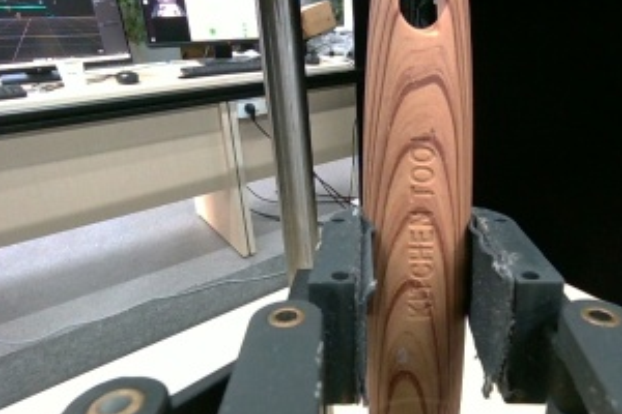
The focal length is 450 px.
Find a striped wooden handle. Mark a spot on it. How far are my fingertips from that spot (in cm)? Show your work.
Where the fingertips would meet: at (417, 243), depth ≈ 11.4 cm
Striped wooden handle: at (417, 222), depth ≈ 9.6 cm
Ahead = object depth - fingertip depth = 9.6 - 11.4 = -1.8 cm
Right of the fingertips ≈ -0.1 cm
Down from the fingertips ≈ -0.6 cm
Total distance = √(ahead² + right² + down²) = √((-1.8)² + (-0.1)² + (-0.6)²) = 1.9 cm
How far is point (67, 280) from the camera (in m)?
1.97
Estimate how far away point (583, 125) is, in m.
1.21
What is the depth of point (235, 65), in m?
1.93
